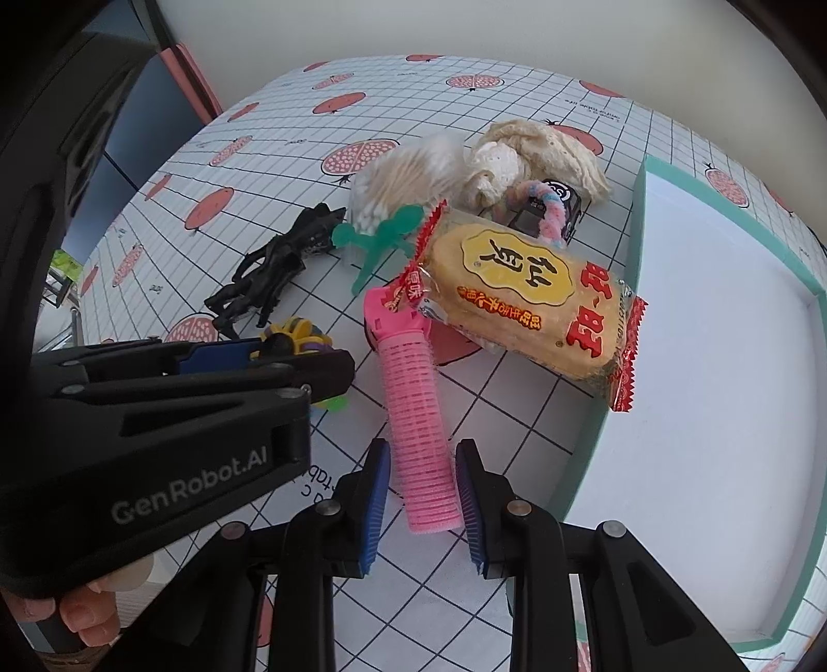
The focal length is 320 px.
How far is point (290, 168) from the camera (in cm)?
24.7
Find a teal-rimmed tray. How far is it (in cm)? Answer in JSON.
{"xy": [639, 233], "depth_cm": 13.4}
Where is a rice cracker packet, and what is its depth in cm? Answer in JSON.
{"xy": [522, 305], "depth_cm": 9.9}
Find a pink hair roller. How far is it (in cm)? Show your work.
Location: (416, 414)
Edge pixels: (387, 414), (439, 404)
Size in the image = sqrt((439 - 387)^2 + (414 - 404)^2) = 53 px
Actual size: about 2.1 cm
Depth = focal length * actual size / size in the image = 320 * 2.1 / 53 = 12.7 cm
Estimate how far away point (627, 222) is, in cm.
16.7
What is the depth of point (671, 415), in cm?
12.1
